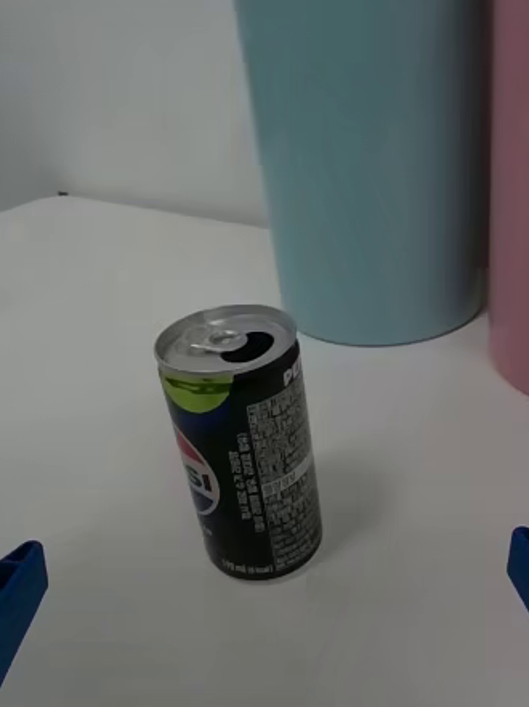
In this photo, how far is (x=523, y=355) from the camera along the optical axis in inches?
13.28

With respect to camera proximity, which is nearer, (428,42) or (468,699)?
(468,699)

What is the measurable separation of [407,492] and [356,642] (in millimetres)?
83

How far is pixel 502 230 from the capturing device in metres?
0.327

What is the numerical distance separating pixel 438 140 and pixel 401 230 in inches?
2.08

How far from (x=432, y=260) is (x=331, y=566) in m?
0.206

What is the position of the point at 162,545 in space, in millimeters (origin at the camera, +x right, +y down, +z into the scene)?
(-46, 87, 283)

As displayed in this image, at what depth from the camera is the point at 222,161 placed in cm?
66.6

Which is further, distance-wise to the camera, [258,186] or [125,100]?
[125,100]

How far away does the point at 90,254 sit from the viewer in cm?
66.0

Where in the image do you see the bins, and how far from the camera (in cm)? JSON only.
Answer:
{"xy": [359, 129], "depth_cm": 34.5}

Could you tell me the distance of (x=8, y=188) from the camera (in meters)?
1.037

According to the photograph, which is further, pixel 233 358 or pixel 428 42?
pixel 428 42

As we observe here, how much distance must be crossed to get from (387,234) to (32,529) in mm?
252

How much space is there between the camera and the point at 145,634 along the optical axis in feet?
0.796

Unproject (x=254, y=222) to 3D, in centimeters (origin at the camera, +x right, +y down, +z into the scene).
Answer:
(-1.1, -13.9, 67.6)

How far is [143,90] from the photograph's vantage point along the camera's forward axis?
2.311 ft

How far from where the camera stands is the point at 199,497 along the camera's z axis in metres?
0.244
